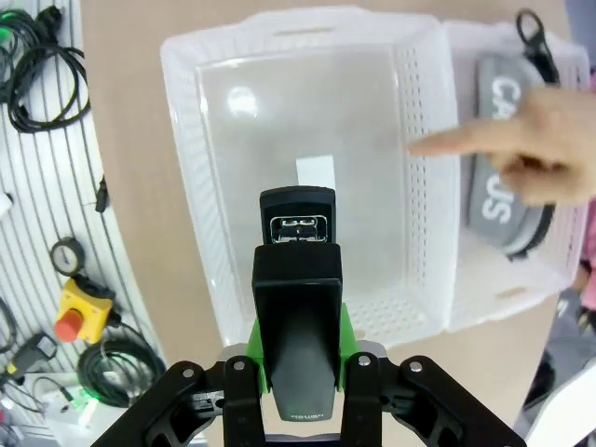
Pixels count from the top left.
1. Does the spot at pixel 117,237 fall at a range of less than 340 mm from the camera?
Nope.
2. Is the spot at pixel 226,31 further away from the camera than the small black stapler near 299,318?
Yep.
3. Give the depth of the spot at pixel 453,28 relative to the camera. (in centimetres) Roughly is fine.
It's 22 cm away.
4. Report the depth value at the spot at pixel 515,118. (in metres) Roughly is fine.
It's 0.17 m away.
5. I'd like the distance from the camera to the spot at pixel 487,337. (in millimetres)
433 mm, roughly.
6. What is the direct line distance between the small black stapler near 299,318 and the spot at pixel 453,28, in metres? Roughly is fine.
They're about 0.26 m apart.
